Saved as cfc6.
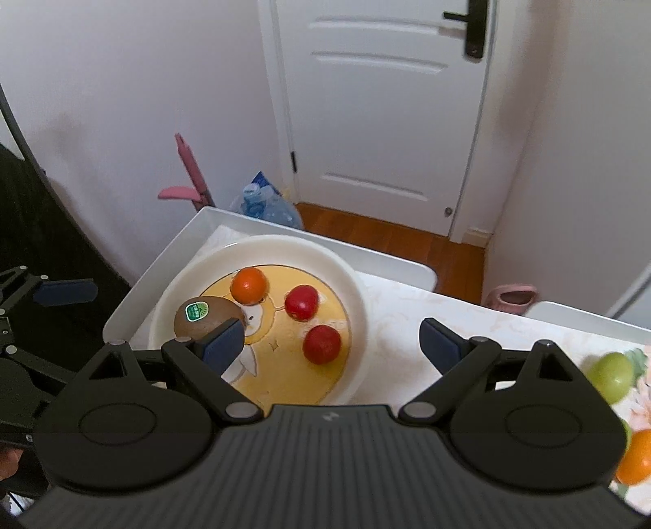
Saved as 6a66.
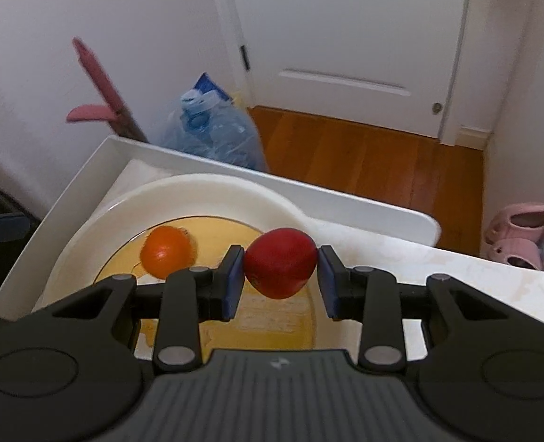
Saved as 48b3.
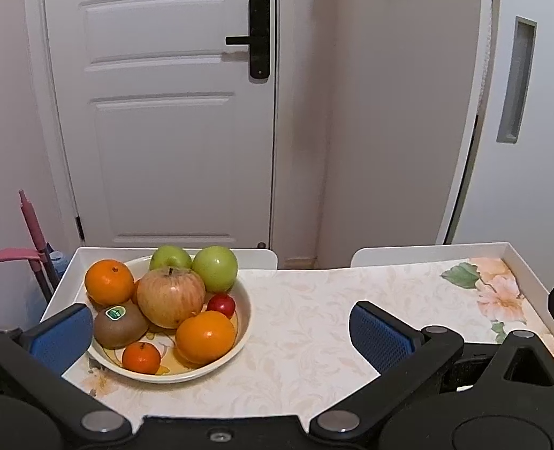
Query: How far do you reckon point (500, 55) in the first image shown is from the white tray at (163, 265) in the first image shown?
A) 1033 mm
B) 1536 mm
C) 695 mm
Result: A
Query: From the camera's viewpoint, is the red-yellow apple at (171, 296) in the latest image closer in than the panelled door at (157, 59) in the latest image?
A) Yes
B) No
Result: A
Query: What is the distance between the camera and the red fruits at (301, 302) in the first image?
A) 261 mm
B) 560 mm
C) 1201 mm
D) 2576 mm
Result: A
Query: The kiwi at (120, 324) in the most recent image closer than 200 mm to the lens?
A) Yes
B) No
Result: B
